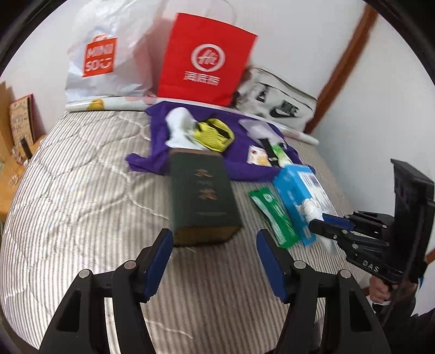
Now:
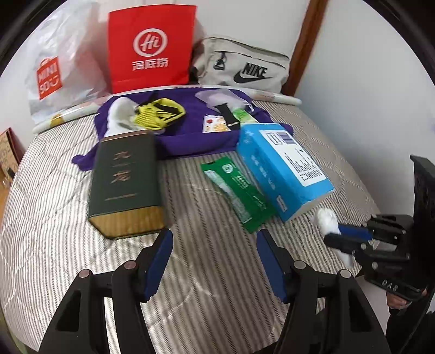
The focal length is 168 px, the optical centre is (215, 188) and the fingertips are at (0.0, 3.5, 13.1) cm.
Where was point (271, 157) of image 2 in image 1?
[306, 196]
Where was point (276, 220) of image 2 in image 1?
[299, 244]
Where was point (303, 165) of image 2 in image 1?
[325, 205]
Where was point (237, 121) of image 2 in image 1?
[276, 157]
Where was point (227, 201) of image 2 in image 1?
[268, 225]
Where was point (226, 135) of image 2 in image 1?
[270, 169]
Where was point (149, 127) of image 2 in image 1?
[209, 147]
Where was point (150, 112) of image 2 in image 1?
[212, 132]
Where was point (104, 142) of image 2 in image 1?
[178, 153]
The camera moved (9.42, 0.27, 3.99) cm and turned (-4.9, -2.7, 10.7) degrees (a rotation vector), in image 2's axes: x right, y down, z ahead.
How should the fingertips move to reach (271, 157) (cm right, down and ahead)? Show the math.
In image 1: (306, 196)
Lens distortion: too large to triangulate
Depth ≈ 21.3 cm
Right of the camera ≈ 7.6 cm
Down from the camera ≈ -4.2 cm
Offset = (right, down, depth) − fingertips = (7.6, -4.2, 21.3) − (0.0, 3.5, 13.1) = (7.6, -7.7, 8.2) cm
Would the fingertips close on that exact spot? no
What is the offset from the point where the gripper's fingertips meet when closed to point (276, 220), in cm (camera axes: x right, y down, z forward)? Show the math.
In image 1: (299, 244)
Lens distortion: too large to triangulate
Depth ≈ 22.4 cm
Right of the camera ≈ 8.7 cm
Down from the camera ≈ 4.4 cm
Offset = (right, down, depth) − fingertips = (8.7, 4.4, 22.4) − (0.0, 3.5, 13.1) = (8.7, 0.9, 9.3) cm
Would the fingertips close on that exact spot? no
